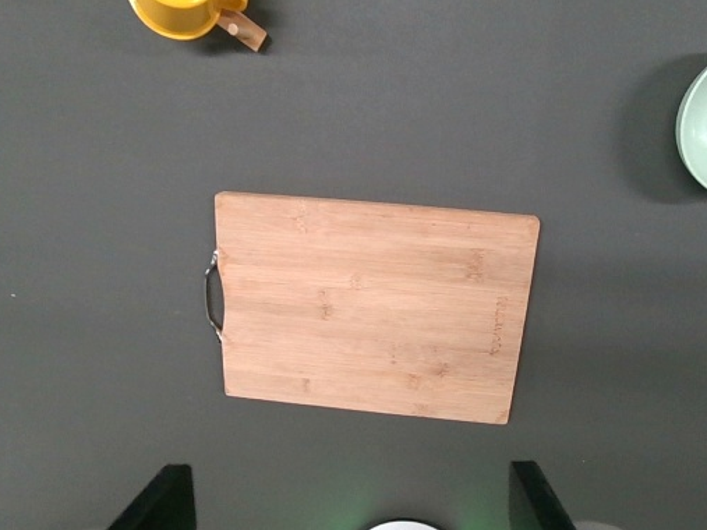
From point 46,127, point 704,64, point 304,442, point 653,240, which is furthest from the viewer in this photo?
point 304,442

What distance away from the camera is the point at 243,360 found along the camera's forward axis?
2.038ft

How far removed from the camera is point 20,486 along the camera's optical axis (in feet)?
2.423

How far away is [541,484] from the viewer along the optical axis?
12.8cm

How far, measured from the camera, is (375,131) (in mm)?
535

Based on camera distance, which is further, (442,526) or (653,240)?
(442,526)

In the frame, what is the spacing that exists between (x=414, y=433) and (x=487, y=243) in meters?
0.246

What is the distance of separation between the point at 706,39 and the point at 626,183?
13.7cm

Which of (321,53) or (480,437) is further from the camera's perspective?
(480,437)

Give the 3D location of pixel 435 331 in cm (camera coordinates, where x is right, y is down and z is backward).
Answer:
(8.8, 7.1, -57.2)

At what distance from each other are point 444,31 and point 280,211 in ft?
0.761

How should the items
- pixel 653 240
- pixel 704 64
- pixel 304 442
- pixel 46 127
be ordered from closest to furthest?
1. pixel 704 64
2. pixel 653 240
3. pixel 46 127
4. pixel 304 442

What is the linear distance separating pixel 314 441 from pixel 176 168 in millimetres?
350

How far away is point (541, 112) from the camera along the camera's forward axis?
0.506m

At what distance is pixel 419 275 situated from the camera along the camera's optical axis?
21.92 inches

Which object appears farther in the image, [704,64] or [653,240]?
[653,240]

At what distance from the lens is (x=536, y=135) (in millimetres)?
513

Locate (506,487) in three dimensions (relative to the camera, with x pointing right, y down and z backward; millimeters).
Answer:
(186, 270, -631)

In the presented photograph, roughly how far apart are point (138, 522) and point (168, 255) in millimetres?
515

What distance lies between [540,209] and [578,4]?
18.5 cm

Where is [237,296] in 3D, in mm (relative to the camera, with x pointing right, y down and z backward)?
(-125, 35, -598)

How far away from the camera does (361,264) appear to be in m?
0.563

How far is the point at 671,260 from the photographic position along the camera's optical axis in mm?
526
